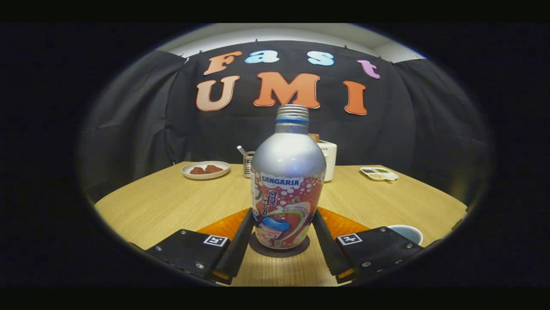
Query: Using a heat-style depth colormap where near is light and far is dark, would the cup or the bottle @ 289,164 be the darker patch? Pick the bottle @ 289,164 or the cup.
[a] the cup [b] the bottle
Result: [a]
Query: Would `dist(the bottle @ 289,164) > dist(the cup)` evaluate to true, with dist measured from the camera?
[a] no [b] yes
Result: [a]
